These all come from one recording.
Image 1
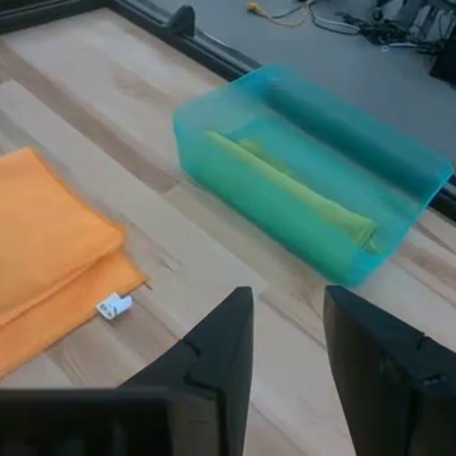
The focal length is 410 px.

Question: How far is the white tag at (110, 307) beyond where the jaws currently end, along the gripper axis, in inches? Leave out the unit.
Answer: 8

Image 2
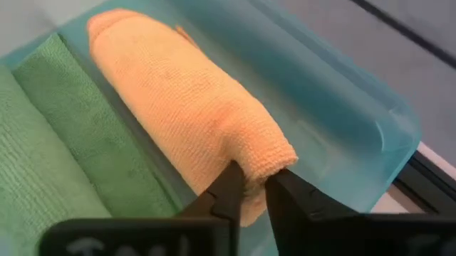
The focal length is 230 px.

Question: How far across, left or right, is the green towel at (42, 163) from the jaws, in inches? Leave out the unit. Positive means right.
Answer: -4

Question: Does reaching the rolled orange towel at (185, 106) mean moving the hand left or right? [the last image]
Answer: left

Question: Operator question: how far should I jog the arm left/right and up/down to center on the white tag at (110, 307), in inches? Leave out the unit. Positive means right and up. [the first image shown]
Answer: (-5, -5)

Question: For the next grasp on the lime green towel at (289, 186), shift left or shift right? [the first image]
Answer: right

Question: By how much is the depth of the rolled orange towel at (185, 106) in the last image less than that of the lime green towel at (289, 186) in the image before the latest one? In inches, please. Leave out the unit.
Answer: 10

